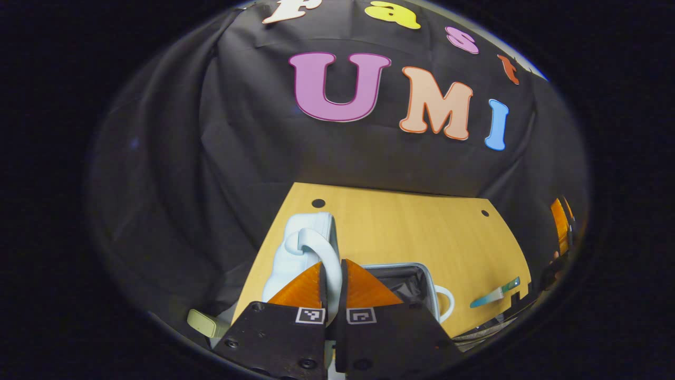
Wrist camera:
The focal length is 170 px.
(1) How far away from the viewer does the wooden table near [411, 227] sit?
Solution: 57.5 cm
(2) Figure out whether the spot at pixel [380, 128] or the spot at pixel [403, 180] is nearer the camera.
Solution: the spot at pixel [380, 128]
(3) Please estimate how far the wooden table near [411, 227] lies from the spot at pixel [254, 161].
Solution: 71.8 cm
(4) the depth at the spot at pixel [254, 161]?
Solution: 67.3 cm
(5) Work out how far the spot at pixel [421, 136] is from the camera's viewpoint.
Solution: 55.7 cm
